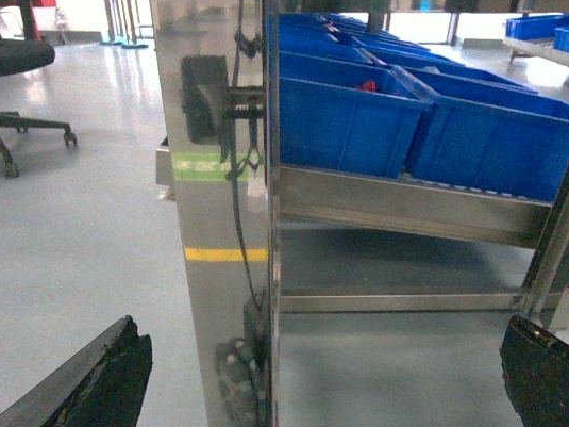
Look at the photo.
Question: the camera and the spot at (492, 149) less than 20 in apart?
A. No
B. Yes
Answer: A. No

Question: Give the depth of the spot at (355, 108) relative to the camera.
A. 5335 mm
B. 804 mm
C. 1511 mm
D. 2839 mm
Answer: B. 804 mm

